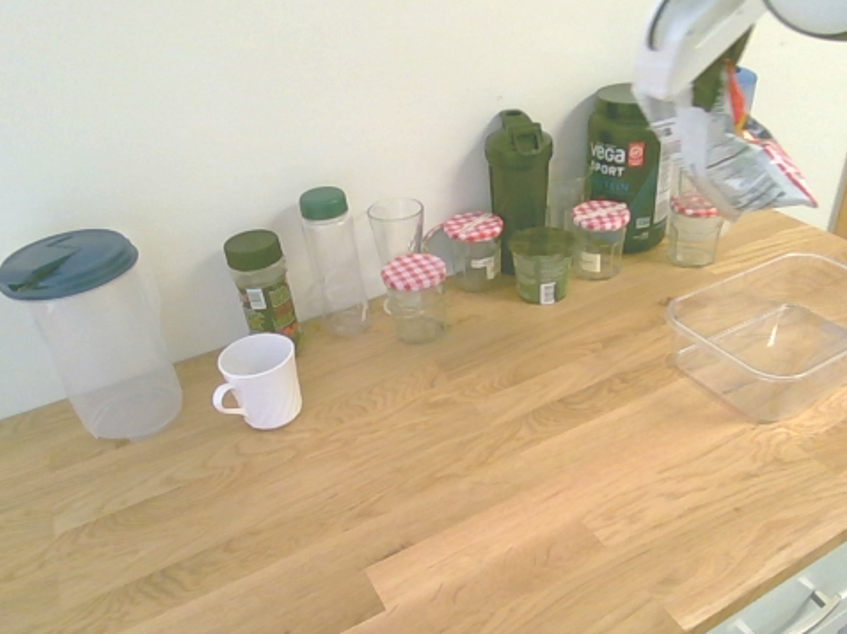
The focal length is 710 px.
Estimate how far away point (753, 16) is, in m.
0.537
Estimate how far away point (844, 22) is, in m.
0.351
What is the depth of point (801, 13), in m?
0.358
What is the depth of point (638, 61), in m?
0.517
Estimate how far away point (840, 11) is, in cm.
34.5
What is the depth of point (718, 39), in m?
0.518
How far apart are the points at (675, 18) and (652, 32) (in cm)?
1.7
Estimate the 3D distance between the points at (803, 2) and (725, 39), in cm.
18.9
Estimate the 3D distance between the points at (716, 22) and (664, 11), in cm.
6.1
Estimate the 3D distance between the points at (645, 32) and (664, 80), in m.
0.036
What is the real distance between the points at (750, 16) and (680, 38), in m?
0.097
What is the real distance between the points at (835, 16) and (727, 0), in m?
0.155
